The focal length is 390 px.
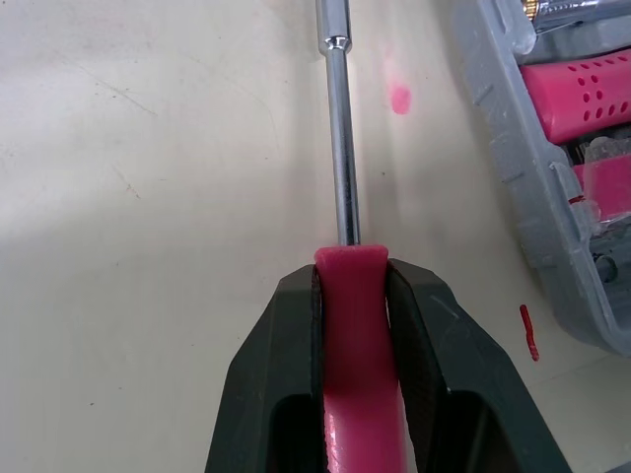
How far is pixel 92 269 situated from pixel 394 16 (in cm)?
11.2

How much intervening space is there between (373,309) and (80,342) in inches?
2.91

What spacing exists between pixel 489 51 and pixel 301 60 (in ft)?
0.170

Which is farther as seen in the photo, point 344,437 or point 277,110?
point 277,110

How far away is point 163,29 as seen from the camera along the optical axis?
108 mm

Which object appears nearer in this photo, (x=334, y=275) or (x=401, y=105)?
(x=334, y=275)

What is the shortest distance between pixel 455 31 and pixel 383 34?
0.85 inches

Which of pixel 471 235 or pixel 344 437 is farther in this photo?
pixel 471 235

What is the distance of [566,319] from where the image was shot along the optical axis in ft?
0.335

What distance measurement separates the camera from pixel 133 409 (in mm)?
96

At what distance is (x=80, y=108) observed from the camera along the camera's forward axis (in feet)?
0.334

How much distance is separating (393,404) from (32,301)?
0.093 m

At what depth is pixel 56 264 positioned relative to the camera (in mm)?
97

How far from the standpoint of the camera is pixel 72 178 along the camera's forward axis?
0.100m

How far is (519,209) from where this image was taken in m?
0.107

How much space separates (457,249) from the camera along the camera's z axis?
0.110 metres

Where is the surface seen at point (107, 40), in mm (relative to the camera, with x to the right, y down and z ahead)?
(-59, -55, 105)

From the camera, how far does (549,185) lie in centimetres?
9.7

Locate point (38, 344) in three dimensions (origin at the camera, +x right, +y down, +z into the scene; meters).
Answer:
(-0.070, 0.026, 0.095)

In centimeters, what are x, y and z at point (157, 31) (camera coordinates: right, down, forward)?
(-4.6, -5.9, 10.7)

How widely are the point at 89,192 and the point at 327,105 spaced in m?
0.069
